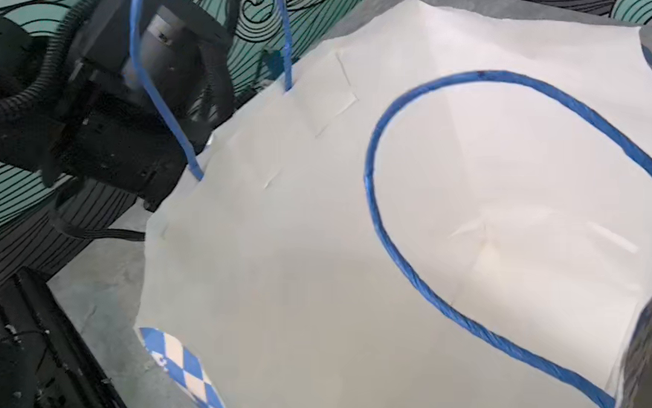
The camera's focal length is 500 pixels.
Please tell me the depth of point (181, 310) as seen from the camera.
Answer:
27.3 centimeters
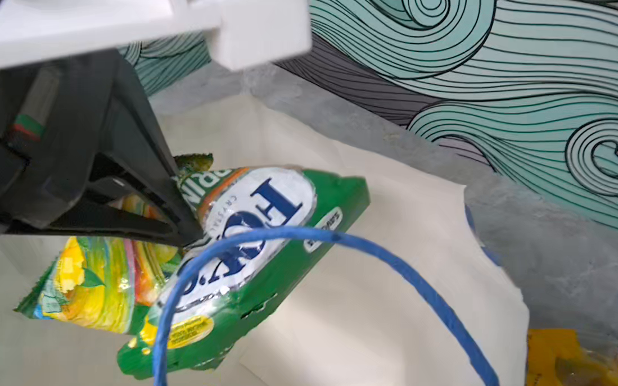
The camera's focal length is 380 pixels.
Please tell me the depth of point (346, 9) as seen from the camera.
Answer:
66.6 centimeters
